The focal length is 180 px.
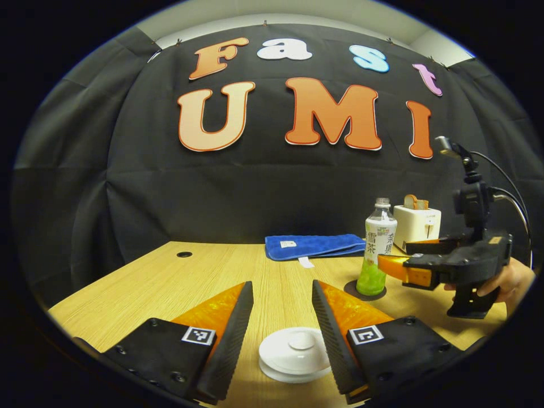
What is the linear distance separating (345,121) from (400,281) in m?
0.611

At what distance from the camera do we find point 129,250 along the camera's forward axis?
629mm

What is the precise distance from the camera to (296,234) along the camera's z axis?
679 mm

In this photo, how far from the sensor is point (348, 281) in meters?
0.378

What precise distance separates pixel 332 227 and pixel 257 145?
446 mm

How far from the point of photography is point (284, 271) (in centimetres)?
47.6

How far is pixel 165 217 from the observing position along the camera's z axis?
69.0 cm

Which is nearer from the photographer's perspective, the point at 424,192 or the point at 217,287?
the point at 217,287

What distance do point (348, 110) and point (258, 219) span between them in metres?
0.583

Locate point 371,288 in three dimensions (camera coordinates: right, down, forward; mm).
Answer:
(204, 198, 295)

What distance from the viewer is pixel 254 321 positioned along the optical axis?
25.9 centimetres

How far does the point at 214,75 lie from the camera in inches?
22.74

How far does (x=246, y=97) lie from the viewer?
586mm

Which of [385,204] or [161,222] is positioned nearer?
[385,204]

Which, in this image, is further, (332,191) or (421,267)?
(332,191)

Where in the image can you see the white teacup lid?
[296, 352]

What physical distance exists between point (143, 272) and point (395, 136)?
102.0cm

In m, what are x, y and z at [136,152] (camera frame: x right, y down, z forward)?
(-0.579, -0.249, 0.583)
